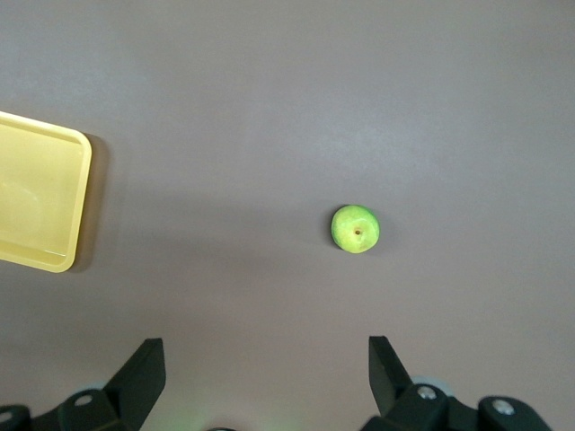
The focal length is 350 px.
Seen from the camera, the tray at (45, 157) lies at a depth of 631 millimetres.
The estimated distance from the tray at (45, 157) to the small round bright-green apple at (354, 224) is 569 millimetres.
The breadth of the small round bright-green apple at (354, 224) is about 77 millimetres.
The small round bright-green apple at (354, 224) appears at a camera distance of 565 millimetres.
